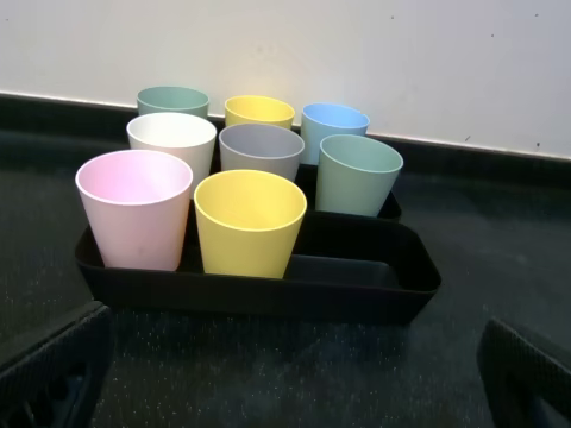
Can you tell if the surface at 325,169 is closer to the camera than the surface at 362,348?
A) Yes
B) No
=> B
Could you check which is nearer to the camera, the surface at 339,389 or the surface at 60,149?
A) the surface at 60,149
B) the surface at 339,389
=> B
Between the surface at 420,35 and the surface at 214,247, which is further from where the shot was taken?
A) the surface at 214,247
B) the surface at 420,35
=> B
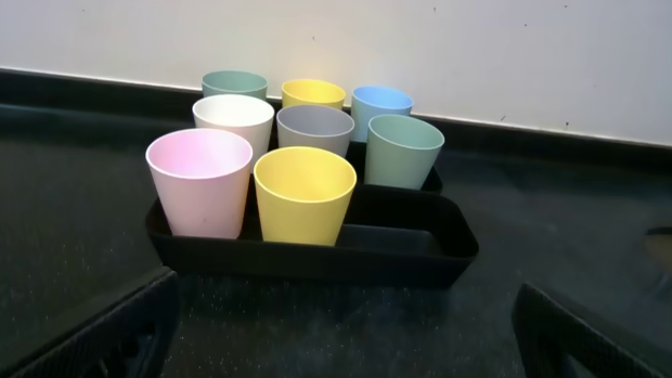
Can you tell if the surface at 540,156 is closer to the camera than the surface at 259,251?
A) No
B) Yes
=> A
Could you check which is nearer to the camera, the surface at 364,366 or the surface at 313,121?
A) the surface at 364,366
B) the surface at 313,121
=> A
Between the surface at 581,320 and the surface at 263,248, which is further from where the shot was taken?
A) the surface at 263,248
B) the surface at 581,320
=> A
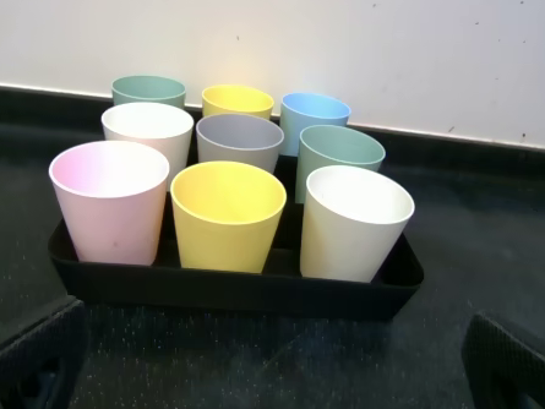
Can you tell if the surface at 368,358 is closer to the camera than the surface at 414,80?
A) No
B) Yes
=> B
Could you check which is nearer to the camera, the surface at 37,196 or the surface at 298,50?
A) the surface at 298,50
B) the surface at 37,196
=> B
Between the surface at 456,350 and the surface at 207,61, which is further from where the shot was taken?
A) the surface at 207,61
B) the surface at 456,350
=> A
